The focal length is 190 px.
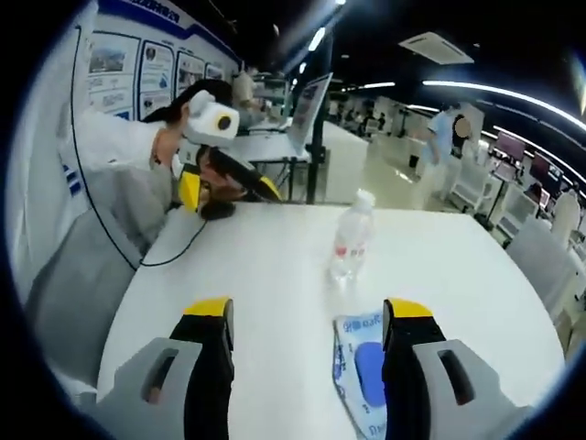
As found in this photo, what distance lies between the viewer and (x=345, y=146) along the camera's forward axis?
1.808 meters

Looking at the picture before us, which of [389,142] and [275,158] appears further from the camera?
[389,142]

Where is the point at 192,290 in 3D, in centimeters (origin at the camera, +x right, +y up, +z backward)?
(-20.1, -13.8, -29.0)

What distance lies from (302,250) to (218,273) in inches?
7.34

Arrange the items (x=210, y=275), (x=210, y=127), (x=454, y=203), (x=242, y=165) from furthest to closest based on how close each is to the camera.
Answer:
(x=454, y=203) → (x=210, y=275) → (x=242, y=165) → (x=210, y=127)

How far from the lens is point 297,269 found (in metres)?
0.372

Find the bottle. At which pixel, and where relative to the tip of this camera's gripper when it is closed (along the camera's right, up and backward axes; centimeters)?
(352, 247), offset (6.5, 0.2, -17.0)

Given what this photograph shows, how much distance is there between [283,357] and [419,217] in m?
0.623

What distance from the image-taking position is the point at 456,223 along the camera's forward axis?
0.605 m

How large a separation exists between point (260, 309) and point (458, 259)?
0.539m

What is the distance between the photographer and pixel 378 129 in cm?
469.4

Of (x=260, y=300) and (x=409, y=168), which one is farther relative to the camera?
(x=409, y=168)

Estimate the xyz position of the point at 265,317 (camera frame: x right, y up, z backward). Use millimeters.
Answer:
(-60, -165, -274)

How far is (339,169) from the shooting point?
193.9cm

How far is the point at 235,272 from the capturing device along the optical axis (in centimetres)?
34.5

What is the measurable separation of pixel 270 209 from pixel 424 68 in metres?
5.062

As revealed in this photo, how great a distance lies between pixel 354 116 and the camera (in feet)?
15.281

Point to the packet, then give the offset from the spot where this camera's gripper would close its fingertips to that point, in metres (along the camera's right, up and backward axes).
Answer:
(364, 372), offset (0.074, -0.164, -0.064)

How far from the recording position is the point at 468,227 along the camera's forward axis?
587 millimetres
